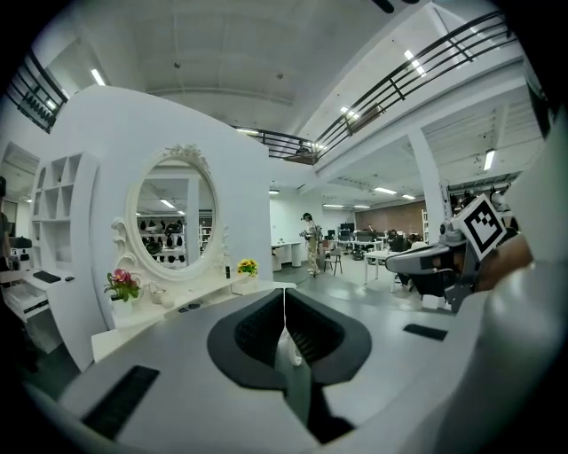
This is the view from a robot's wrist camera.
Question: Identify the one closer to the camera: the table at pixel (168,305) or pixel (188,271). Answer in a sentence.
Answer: From the camera's viewpoint, the closer of the table at pixel (168,305) and pixel (188,271) is the table at pixel (168,305).

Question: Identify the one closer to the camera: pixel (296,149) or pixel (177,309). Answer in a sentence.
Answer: From the camera's viewpoint, the closer of pixel (296,149) and pixel (177,309) is pixel (177,309).

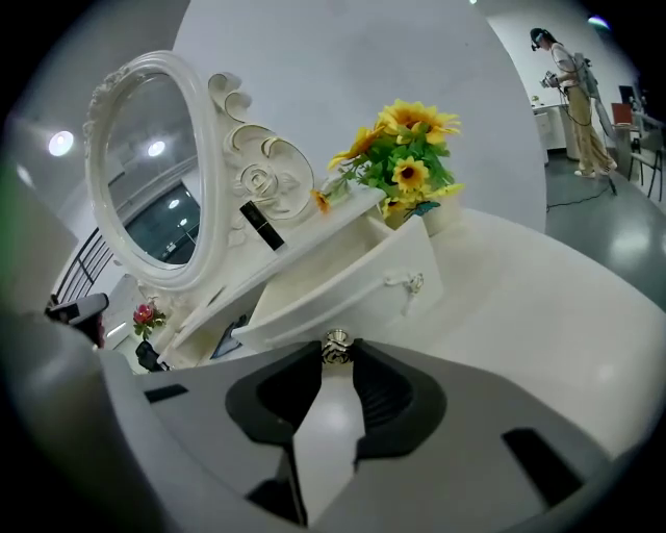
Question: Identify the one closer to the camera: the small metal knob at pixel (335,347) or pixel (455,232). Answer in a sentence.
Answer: From the camera's viewpoint, the closer of the small metal knob at pixel (335,347) and pixel (455,232) is the small metal knob at pixel (335,347).

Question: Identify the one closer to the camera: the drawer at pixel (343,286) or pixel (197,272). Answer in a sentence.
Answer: From the camera's viewpoint, the closer of the drawer at pixel (343,286) and pixel (197,272) is the drawer at pixel (343,286).

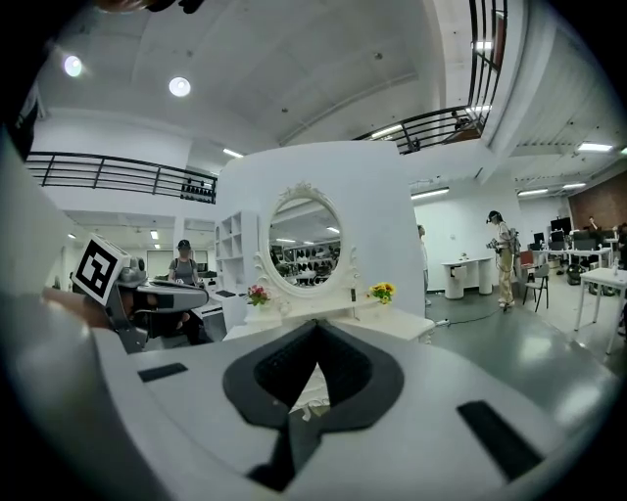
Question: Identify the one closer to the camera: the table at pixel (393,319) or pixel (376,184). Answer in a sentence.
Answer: From the camera's viewpoint, the closer of the table at pixel (393,319) and pixel (376,184) is the table at pixel (393,319).

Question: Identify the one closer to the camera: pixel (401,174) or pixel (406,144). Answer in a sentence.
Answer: From the camera's viewpoint, the closer of pixel (401,174) and pixel (406,144) is pixel (401,174).

